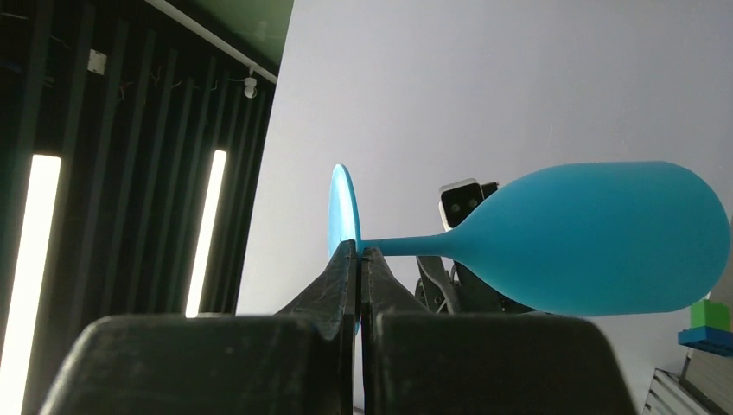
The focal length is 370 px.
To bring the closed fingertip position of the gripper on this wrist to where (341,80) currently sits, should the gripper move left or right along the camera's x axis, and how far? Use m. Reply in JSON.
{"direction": "left", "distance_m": 0.059}

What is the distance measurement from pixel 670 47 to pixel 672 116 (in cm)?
12.9

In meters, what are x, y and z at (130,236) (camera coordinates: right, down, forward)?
(-1.252, 0.147, 1.953)

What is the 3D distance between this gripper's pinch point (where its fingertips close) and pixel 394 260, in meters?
0.71

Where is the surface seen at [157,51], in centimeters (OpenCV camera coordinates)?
(-109.1, -81.3, 191.4)

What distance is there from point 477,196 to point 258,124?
8.267 feet

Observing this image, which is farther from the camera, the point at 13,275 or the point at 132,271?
the point at 132,271

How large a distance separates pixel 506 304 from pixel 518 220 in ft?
0.64

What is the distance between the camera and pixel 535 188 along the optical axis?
162mm

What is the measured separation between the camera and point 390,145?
836 millimetres

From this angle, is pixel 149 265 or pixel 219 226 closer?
pixel 149 265

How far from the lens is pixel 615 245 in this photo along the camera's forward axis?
0.475ft

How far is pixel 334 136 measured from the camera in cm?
86.7

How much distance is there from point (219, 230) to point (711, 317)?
2463 millimetres

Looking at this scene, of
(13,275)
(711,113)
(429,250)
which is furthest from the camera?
(13,275)

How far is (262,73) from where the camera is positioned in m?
2.56

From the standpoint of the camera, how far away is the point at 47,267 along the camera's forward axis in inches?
62.31

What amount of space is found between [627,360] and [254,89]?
2477mm

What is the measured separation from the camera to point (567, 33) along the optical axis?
0.74m

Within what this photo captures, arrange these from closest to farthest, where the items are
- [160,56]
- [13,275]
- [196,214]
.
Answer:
[13,275] < [160,56] < [196,214]

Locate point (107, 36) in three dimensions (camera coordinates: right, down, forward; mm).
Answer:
(-1155, -760, 1634)

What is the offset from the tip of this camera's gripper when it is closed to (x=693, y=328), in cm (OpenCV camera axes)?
(48.9, 16.3, 40.4)

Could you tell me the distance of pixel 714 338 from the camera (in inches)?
20.80

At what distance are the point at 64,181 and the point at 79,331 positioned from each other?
2.261 feet

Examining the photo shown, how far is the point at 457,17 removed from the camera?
0.80 m

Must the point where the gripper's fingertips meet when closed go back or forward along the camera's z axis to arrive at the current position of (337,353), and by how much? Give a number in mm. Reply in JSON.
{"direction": "back", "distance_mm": 102}

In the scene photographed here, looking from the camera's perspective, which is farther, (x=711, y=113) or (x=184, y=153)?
(x=184, y=153)
